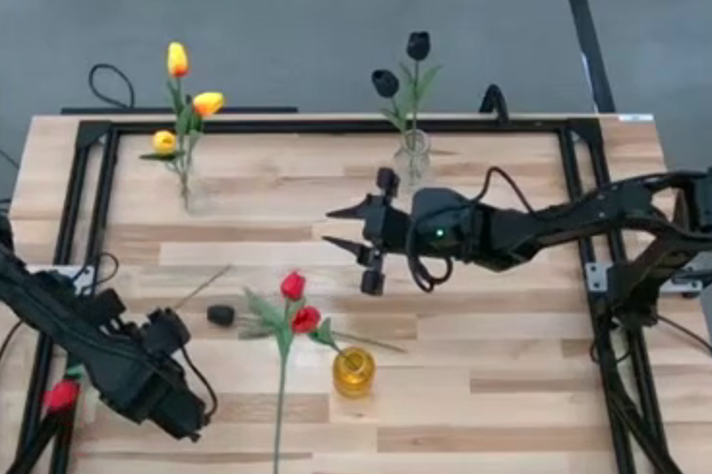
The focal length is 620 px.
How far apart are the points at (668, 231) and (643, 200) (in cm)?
4.4
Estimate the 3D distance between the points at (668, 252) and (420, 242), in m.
0.308
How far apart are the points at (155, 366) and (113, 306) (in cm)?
18.6
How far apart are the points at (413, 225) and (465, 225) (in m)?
0.082
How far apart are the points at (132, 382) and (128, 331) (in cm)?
19.2
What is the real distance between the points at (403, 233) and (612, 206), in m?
0.266
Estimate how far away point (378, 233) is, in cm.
80.9
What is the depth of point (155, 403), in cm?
71.8
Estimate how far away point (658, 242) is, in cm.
79.9
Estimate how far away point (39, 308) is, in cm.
64.5
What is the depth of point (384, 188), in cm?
87.6
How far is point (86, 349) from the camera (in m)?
0.659
